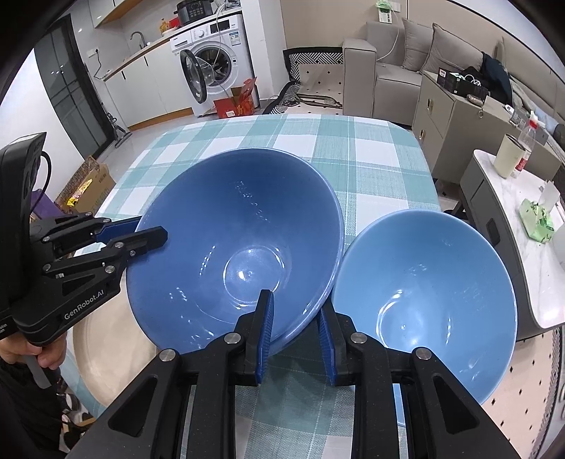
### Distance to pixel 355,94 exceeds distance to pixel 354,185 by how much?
73.8 cm

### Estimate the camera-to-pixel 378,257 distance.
16.9 cm

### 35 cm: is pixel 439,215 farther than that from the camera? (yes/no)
No

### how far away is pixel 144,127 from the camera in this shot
179.2 cm

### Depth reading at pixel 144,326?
11.9 cm

